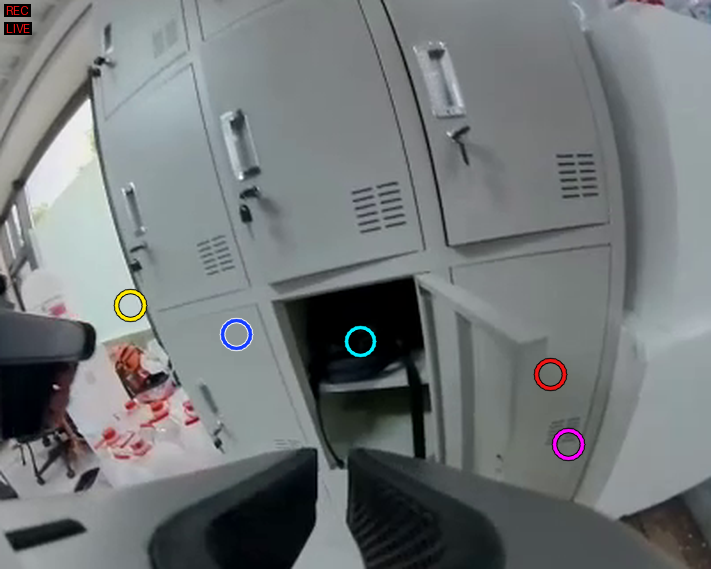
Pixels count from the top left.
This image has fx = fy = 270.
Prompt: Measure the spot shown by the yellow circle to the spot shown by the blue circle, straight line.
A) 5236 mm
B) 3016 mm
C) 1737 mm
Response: C

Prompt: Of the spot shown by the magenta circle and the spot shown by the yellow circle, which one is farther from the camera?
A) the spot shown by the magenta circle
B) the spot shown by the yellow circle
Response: B

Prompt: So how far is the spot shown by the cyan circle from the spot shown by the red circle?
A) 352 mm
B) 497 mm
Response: A

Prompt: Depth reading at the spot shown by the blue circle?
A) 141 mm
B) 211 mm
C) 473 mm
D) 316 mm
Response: C

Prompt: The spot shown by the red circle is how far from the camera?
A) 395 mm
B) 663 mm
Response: A

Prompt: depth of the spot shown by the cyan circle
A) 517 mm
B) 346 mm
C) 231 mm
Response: A

